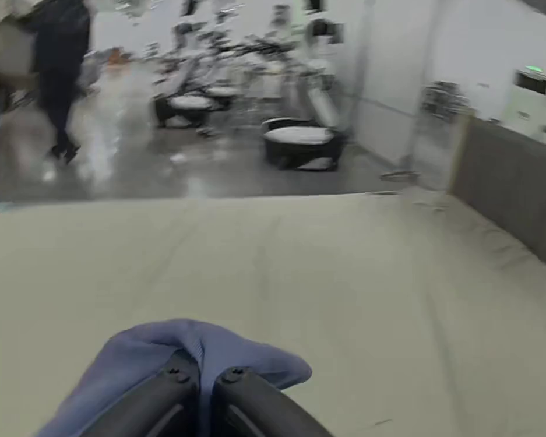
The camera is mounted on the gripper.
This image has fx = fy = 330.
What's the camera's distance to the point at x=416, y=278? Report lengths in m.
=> Around 0.78 meters
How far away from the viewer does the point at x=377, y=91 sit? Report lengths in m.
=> Around 3.24 meters
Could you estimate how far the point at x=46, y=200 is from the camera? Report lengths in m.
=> Around 1.87 meters
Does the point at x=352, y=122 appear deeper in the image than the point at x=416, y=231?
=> Yep
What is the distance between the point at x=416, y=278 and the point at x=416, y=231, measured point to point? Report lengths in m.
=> Around 0.27 meters
